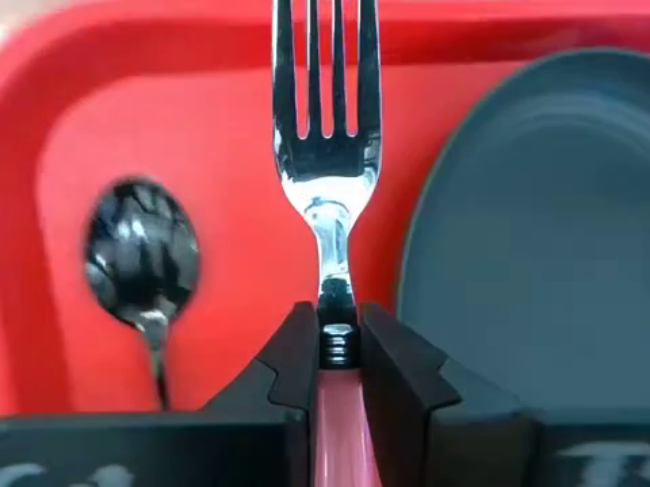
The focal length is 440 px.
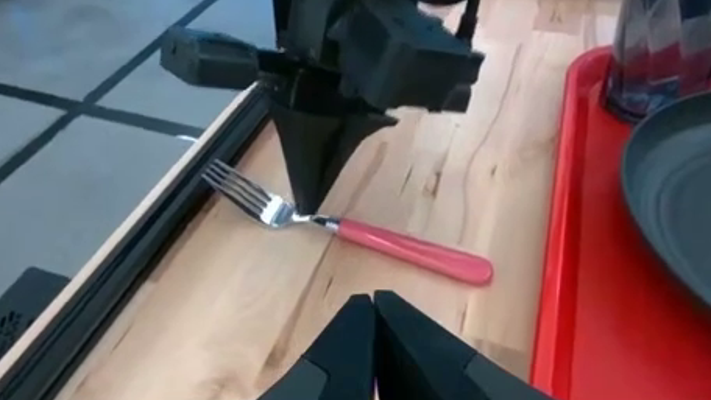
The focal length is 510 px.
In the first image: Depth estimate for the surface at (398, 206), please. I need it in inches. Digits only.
8.2
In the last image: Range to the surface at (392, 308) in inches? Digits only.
3.7
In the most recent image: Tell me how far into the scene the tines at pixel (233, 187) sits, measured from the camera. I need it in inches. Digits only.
14.0
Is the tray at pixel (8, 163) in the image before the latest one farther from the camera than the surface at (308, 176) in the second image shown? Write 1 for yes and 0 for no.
0
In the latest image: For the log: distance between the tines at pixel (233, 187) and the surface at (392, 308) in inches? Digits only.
11.0
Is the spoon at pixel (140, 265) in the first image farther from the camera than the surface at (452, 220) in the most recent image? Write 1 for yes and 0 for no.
0
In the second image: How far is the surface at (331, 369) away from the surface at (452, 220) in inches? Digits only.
11.0
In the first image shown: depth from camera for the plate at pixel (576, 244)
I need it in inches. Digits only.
9.4
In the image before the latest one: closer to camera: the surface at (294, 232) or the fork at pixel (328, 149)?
fork at pixel (328, 149)
